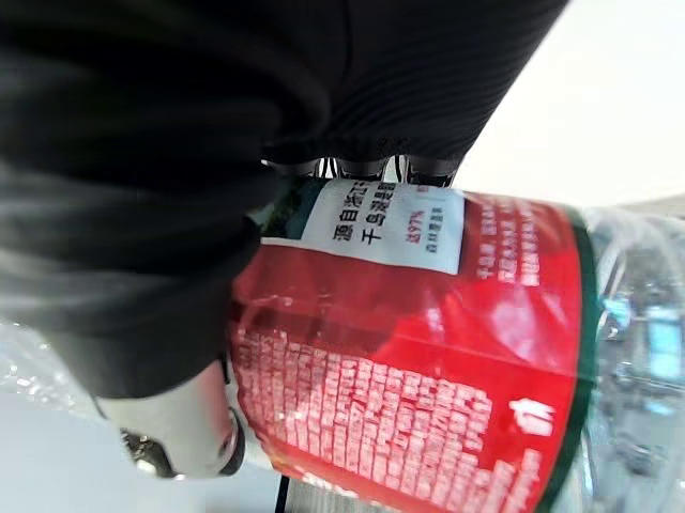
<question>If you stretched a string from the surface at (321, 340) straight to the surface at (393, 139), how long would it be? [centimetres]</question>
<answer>It's about 5.0cm.</answer>
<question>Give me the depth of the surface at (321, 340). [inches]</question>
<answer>Roughly 3.1in from the viewpoint.</answer>
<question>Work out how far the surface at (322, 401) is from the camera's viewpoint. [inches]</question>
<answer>Approximately 3.2in.</answer>
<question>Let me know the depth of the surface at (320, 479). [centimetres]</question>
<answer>Roughly 9.1cm.</answer>
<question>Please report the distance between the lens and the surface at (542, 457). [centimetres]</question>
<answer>7.2cm from the camera.</answer>
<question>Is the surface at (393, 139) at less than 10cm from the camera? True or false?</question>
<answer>True.</answer>
